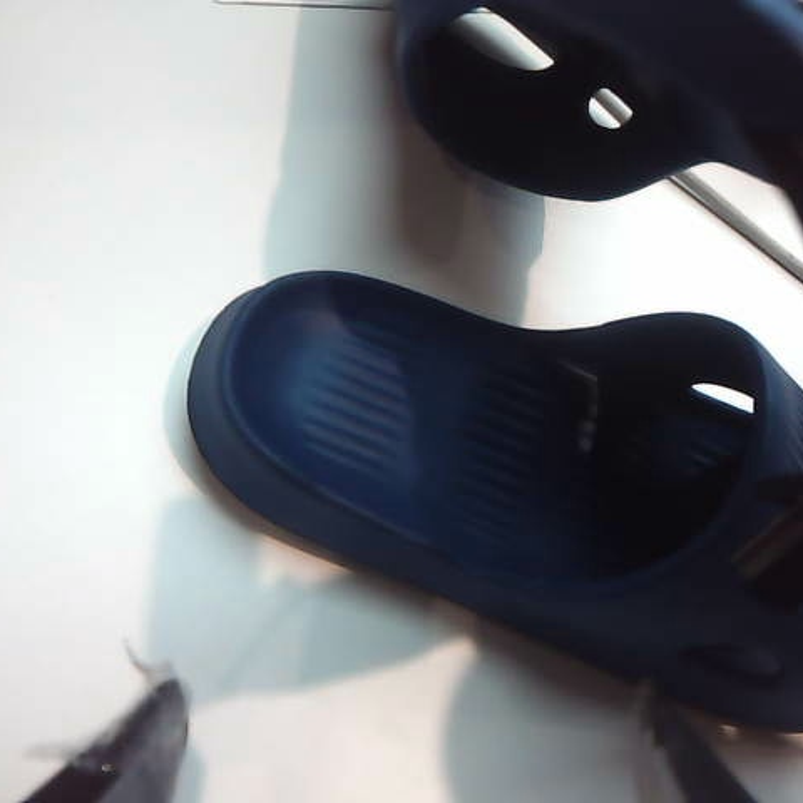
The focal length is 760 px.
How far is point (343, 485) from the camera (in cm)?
21.4
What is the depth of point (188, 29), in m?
0.31
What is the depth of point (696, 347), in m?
0.24
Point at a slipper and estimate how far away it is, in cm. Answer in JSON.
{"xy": [566, 484], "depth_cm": 25.2}
